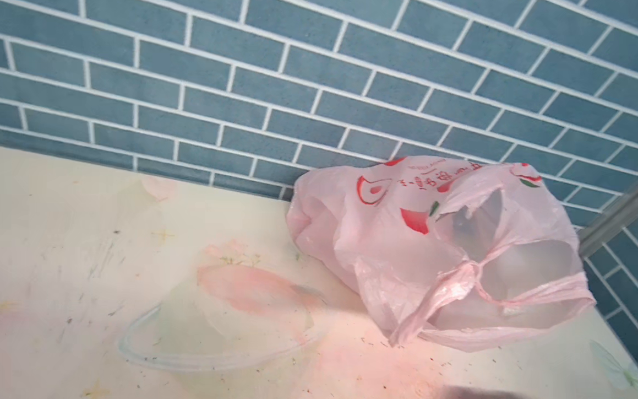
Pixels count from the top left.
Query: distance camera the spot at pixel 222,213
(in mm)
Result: Close to 562 mm.
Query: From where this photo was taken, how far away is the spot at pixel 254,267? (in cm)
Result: It's about 50.6 cm away.
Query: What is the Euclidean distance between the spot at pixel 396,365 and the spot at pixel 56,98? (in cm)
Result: roughly 58.7 cm
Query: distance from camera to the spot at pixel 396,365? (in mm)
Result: 481 mm or so.
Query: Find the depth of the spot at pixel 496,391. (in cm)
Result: The depth is 51.7 cm.
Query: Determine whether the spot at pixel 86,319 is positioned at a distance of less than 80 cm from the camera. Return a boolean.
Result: True
